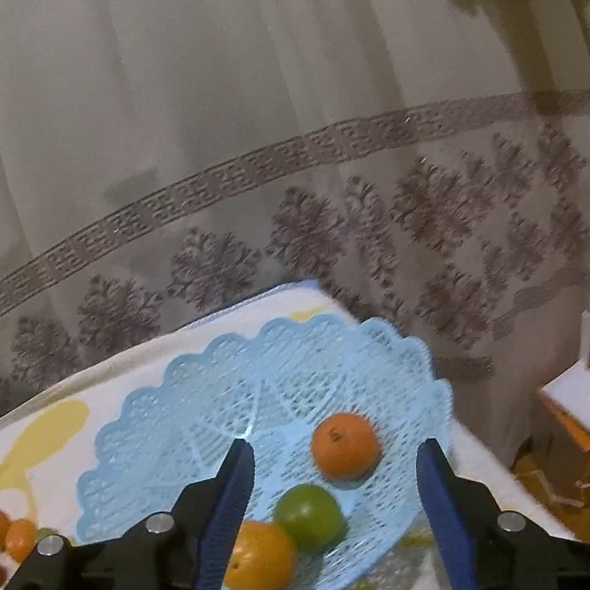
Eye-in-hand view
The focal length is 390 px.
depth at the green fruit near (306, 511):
6.6 in.
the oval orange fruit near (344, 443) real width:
1.4 in.
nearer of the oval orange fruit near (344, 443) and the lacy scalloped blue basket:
The oval orange fruit.
